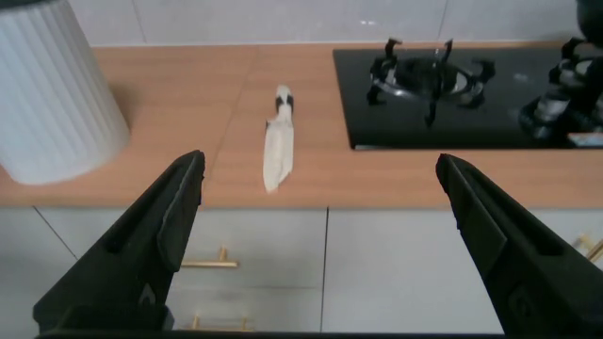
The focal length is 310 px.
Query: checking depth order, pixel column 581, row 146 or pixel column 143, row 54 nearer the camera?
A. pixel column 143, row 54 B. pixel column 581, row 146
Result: B. pixel column 581, row 146
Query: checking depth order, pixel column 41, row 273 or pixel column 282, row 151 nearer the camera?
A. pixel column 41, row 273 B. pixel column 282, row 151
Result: B. pixel column 282, row 151
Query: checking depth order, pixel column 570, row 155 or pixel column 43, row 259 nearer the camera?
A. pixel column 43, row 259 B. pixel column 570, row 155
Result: B. pixel column 570, row 155
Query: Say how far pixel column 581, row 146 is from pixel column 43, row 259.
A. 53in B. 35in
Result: B. 35in
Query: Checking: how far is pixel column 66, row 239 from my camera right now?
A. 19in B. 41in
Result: A. 19in
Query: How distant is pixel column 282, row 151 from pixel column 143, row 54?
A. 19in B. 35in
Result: A. 19in
